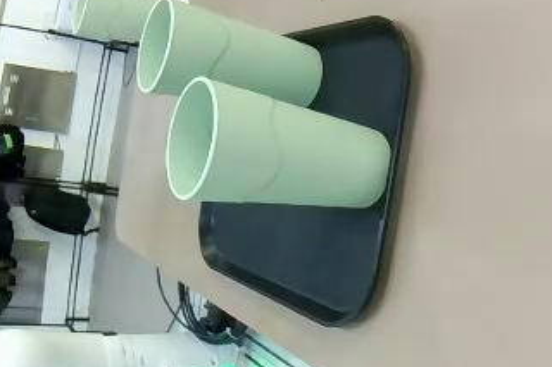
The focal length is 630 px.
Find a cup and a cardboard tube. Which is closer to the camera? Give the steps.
Cup: pixel (111, 14), depth ≈ 86.7 cm
Cardboard tube: pixel (188, 42), depth ≈ 49.5 cm
Compare the depths: 49.5 < 86.7
Answer: cardboard tube
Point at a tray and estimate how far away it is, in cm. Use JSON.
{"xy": [306, 257], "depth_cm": 57.7}
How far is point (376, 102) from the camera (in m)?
0.506
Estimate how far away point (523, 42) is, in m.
0.379
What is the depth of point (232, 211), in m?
0.716
